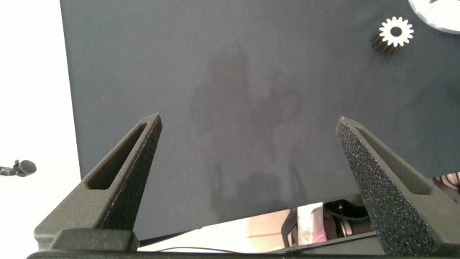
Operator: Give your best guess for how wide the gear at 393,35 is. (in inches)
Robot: ~1.6in
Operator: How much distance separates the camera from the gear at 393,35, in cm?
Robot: ~31.5cm
